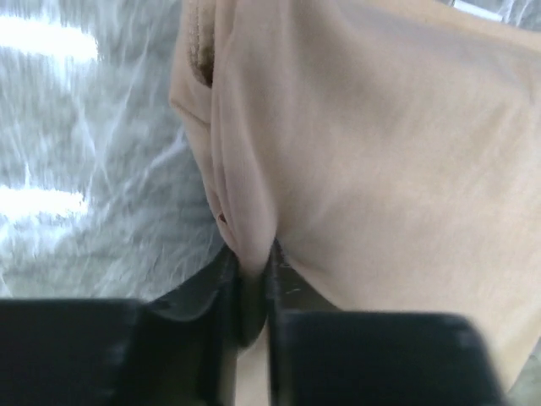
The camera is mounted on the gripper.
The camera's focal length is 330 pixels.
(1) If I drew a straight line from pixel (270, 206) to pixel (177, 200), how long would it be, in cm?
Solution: Approx. 3.9 cm.
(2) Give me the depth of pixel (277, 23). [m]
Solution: Approx. 0.117 m.
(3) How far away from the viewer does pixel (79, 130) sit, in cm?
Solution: Approx. 11.7 cm.
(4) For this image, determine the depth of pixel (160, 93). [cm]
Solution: Approx. 12.0 cm.
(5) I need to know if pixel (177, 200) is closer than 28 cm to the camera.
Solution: Yes.
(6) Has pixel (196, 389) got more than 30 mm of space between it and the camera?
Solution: Yes.
